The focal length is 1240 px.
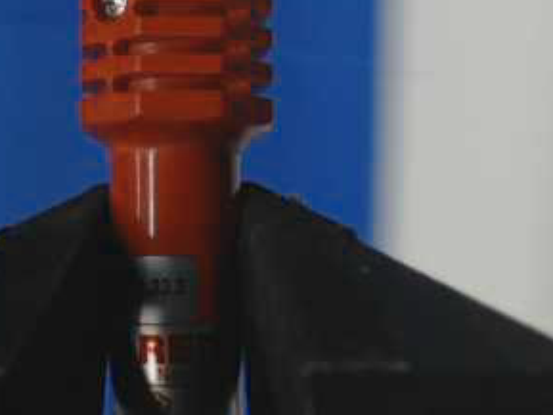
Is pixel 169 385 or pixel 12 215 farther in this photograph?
pixel 12 215

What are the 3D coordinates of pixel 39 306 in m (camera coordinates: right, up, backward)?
(-0.019, -0.008, -0.100)

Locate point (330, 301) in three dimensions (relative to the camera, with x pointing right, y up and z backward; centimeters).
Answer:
(0.4, -0.8, -10.2)

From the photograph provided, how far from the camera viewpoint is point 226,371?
149 millimetres

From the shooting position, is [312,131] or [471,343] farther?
[312,131]

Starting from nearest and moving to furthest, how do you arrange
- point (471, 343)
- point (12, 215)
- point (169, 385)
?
point (471, 343) → point (169, 385) → point (12, 215)

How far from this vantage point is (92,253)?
134 millimetres

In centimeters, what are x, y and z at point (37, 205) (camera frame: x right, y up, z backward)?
(-5.6, 0.0, -28.8)

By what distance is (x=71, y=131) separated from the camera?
0.958ft

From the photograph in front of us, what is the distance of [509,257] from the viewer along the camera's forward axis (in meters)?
0.28

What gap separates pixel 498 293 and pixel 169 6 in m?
0.16

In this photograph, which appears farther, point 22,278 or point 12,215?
point 12,215

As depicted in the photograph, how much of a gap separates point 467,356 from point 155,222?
6.6cm

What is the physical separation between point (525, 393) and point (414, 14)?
0.737ft

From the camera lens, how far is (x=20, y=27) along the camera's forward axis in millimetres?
297

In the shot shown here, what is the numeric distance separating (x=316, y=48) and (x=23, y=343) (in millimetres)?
217

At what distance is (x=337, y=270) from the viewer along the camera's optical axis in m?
0.11

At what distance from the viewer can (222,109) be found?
0.14 meters

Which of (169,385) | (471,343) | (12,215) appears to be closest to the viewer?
(471,343)

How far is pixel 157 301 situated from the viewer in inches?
5.79

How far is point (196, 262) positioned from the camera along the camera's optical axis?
0.15 m
